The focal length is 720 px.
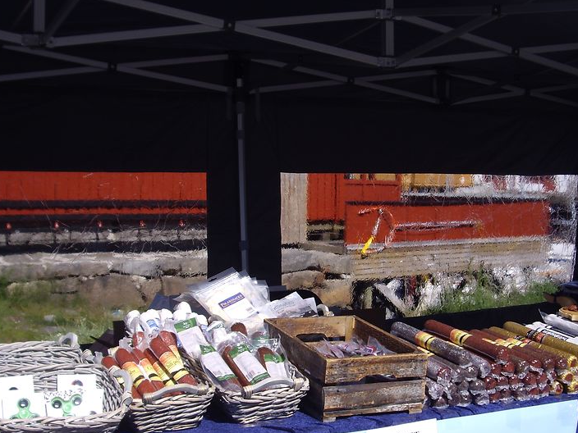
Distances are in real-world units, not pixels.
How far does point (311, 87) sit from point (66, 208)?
1773 millimetres

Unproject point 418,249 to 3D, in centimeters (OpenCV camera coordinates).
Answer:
(105, 27, 577)

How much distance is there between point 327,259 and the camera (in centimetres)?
557

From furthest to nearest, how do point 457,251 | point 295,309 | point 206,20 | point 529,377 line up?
point 457,251 → point 206,20 → point 295,309 → point 529,377

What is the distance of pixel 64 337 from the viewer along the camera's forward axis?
2.38 metres

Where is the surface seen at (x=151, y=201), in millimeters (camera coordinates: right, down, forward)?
(-919, -101, 4855)

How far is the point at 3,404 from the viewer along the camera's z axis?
1.83 meters

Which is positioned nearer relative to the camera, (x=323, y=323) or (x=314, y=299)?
(x=323, y=323)

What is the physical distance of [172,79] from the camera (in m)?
4.36

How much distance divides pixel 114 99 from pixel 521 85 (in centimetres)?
293

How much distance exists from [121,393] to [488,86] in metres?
4.04

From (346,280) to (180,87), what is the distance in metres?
2.06

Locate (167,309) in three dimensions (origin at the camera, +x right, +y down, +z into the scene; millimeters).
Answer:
(-451, 348, 2693)

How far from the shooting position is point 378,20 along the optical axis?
12.5 feet

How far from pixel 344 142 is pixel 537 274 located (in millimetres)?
2299

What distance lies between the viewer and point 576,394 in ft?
7.51

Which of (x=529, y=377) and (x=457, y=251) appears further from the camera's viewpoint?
(x=457, y=251)

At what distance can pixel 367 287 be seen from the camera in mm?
5697

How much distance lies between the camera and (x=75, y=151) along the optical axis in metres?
4.45

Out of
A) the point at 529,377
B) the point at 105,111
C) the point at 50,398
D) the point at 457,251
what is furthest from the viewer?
the point at 457,251

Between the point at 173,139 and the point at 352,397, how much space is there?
2.95 metres

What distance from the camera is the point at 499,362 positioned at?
2.25m

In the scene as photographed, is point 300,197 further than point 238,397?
Yes
